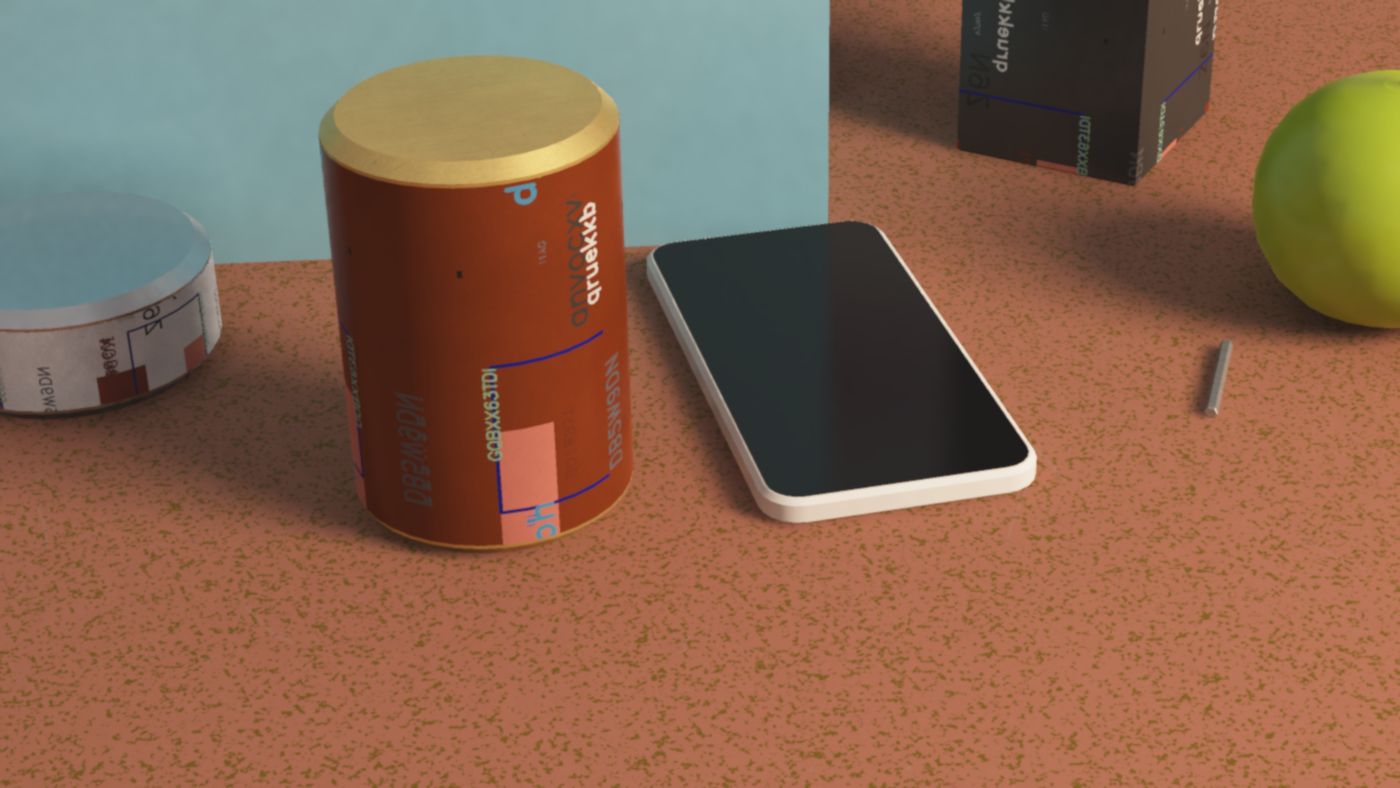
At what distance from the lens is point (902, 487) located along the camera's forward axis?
0.643 meters

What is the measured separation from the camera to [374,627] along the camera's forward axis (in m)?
0.606

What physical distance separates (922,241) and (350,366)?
23.0 centimetres

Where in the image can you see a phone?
(835, 374)

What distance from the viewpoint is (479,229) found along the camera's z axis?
22.95 inches

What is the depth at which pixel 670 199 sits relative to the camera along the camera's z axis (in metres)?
0.777

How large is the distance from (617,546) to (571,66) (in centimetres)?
18.4

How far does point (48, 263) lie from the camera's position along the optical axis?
27.73 inches

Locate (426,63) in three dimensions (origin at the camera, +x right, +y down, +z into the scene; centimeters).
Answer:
(-7.0, -8.5, 63.1)

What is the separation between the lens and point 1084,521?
2.101 ft

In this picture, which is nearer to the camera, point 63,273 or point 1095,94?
point 63,273

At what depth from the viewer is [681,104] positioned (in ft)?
2.498

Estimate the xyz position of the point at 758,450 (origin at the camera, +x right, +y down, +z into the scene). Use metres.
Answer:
(0.016, 0.015, 0.659)

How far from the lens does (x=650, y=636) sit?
60.0 cm

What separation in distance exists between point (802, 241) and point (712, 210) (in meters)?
0.033

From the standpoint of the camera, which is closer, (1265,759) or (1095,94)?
(1265,759)

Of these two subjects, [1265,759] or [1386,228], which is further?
[1386,228]

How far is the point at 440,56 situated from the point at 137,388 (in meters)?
0.139
